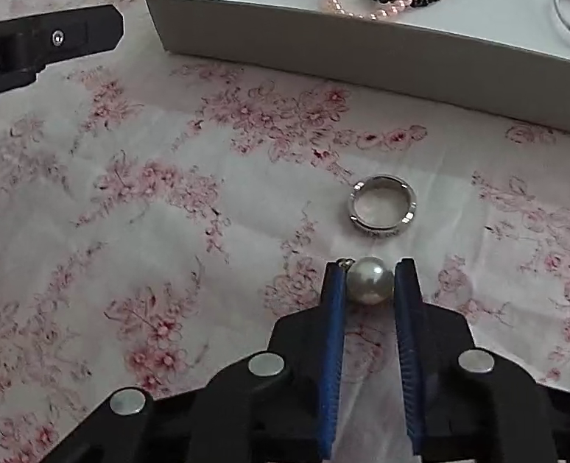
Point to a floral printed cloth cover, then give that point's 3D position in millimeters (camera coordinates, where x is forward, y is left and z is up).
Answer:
(114, 200), at (166, 66, 10)

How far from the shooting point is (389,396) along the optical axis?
0.112m

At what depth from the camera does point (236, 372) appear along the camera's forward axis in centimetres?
8.1

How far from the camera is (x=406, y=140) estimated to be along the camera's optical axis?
0.154 m

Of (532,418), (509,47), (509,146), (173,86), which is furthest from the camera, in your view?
(173,86)

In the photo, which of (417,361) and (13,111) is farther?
(13,111)

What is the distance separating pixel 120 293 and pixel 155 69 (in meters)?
0.115

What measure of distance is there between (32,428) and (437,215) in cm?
15.2

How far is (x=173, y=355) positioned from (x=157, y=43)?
0.535 feet

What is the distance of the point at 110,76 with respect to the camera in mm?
210

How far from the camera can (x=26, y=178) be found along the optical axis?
184mm

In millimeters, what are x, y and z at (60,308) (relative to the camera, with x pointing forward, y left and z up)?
(145, 80, -29)

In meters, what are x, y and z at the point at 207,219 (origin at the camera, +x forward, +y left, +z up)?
(0.153, 0.026, 0.004)

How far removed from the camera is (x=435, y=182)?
0.143 m

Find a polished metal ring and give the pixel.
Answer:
(383, 207)

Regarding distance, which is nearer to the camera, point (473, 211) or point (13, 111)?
point (473, 211)

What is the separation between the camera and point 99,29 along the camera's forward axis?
0.150 m

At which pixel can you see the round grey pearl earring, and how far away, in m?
(368, 285), 0.118 m

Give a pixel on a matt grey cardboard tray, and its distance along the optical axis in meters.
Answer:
(445, 79), 0.147 meters

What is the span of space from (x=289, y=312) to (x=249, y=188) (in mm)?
48

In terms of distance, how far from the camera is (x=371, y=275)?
0.119 m
